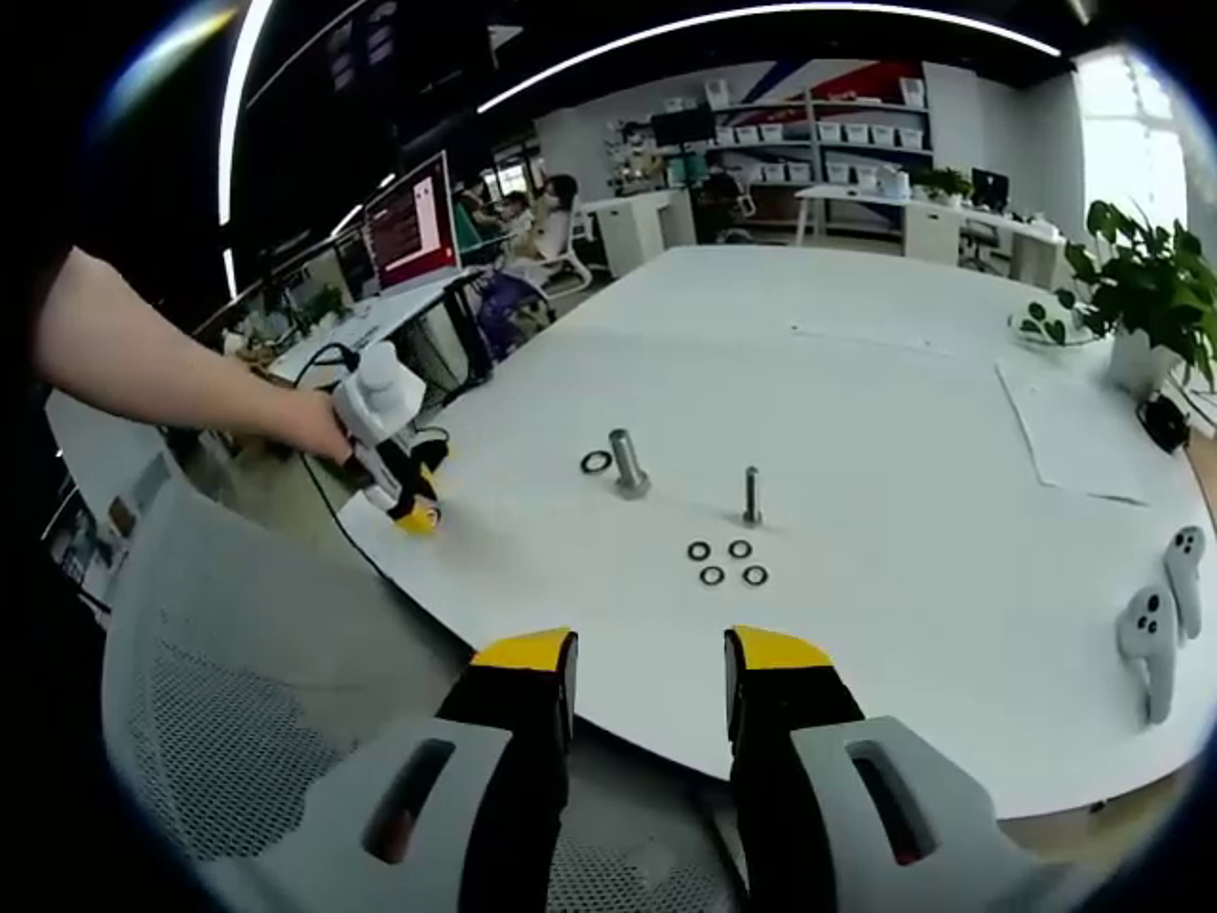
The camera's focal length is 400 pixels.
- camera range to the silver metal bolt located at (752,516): 32.0 cm
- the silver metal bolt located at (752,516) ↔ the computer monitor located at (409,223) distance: 82.2 cm
